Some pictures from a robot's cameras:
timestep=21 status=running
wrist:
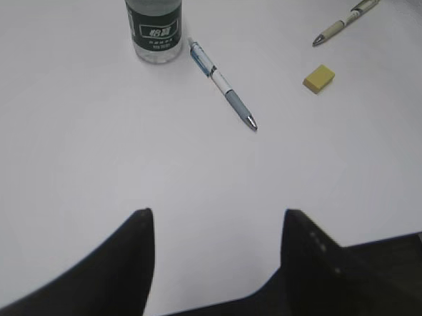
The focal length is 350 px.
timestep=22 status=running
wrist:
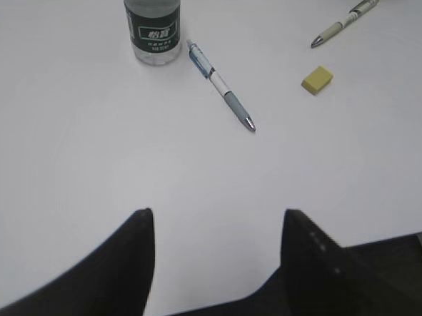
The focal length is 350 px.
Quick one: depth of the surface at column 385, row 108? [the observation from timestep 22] Roughly 16.4 inches.
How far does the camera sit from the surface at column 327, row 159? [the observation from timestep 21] Roughly 14.9 inches.
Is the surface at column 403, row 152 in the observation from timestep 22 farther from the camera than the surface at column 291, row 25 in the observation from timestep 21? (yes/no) No.
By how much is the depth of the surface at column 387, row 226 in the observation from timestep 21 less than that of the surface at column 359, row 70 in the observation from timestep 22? 3.4 inches.
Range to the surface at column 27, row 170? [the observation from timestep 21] Roughly 13.8 inches.
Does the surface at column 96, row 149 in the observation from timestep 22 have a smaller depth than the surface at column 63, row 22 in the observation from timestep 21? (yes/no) Yes.
